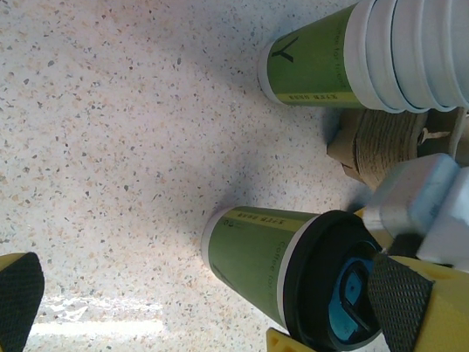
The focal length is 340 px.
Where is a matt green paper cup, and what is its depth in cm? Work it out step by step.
Pixel: (294, 263)
Edge pixels: (288, 331), (293, 212)
Span in the image = sqrt((293 - 288)^2 + (331 - 212)^2) = 119 px
Actual span ≈ 7.4 cm
Depth = focal length * actual span / span in the image = 340 * 7.4 / 119 = 21.1 cm
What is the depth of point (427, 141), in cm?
30.5
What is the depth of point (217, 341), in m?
0.298
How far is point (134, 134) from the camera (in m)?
0.247
